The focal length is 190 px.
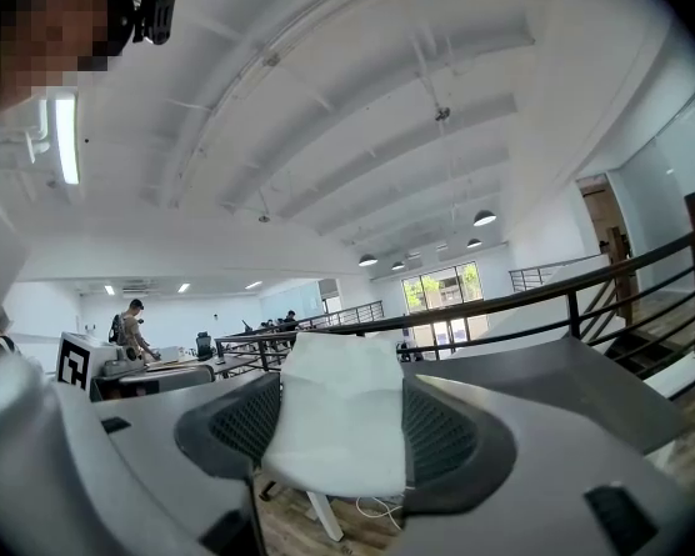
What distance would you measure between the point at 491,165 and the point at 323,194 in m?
4.084

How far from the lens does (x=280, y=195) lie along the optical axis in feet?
13.345

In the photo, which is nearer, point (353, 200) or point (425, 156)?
point (425, 156)

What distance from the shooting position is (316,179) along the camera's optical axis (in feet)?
12.592

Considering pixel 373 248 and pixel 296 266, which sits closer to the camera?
pixel 296 266

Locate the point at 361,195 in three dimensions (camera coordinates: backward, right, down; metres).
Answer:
(-4.762, 0.381, -2.166)

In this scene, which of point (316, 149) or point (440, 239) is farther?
point (440, 239)

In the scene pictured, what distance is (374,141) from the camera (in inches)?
121.07

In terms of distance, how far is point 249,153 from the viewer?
2.629 meters

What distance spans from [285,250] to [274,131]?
3.140 metres

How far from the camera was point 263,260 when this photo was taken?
15.037 ft

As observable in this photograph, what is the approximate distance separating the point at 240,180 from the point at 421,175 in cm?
407.4

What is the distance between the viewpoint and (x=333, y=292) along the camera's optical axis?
6.376 meters

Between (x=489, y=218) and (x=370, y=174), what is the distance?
9.298 feet

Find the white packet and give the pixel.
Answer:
[338,421]

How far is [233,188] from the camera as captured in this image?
3.291 metres

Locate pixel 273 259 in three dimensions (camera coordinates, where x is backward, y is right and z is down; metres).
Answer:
(-4.780, -1.952, -0.501)

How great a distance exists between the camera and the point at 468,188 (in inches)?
180.68
